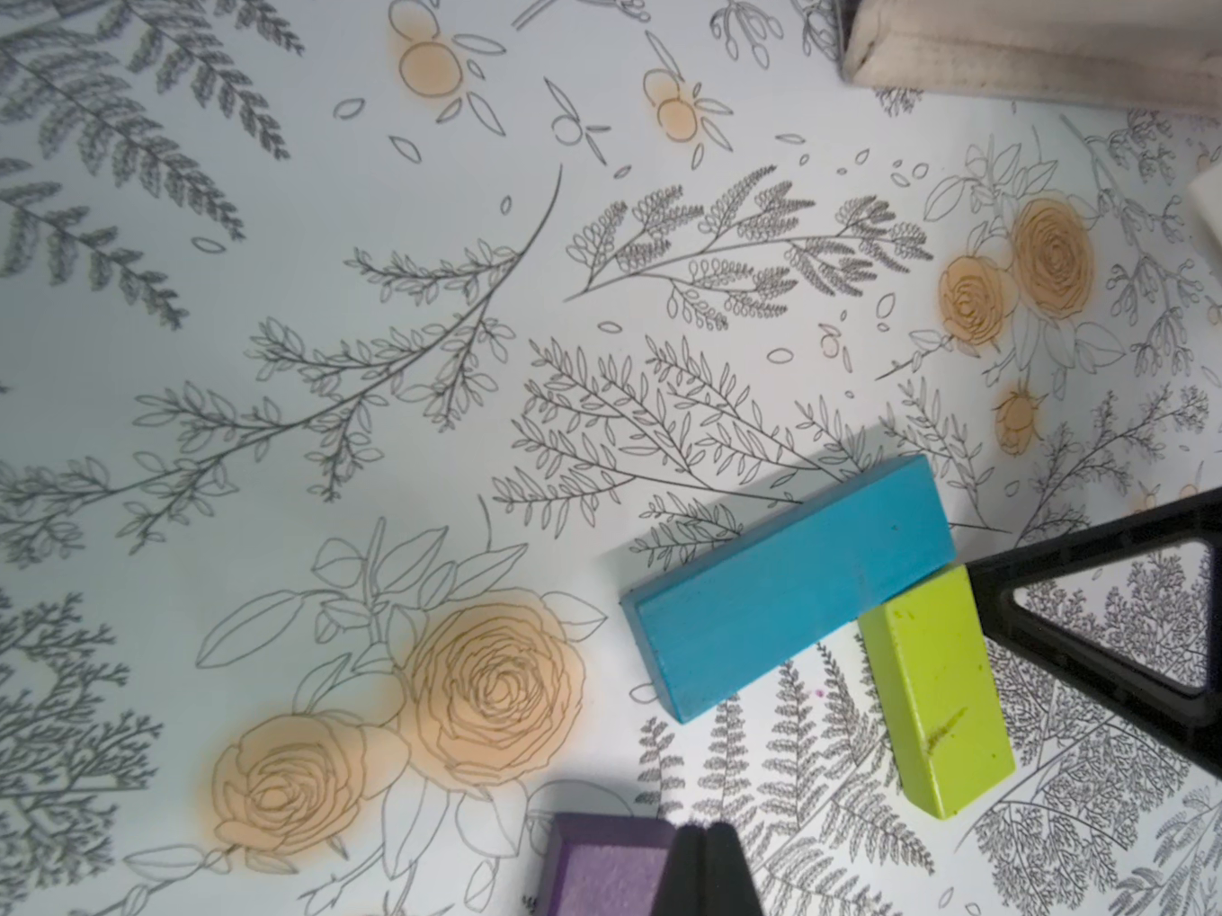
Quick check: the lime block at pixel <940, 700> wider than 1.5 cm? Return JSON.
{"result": true}

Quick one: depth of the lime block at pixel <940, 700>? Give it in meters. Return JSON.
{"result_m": 0.165}

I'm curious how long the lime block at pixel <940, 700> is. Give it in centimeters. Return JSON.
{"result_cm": 6.0}

